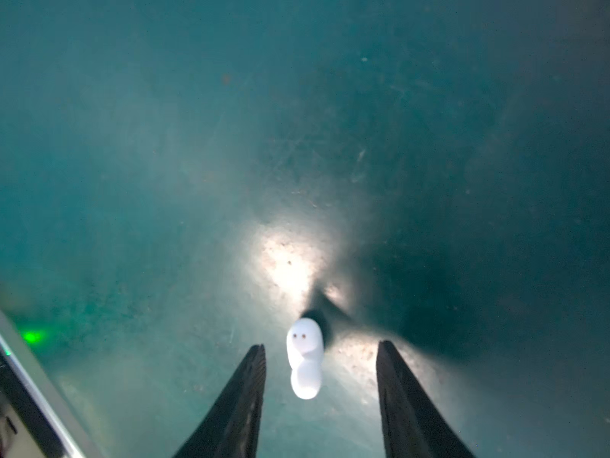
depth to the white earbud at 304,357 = 4 in
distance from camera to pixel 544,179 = 3 in
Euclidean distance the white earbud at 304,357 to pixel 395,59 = 5 in
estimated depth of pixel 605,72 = 3 in
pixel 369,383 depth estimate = 5 in
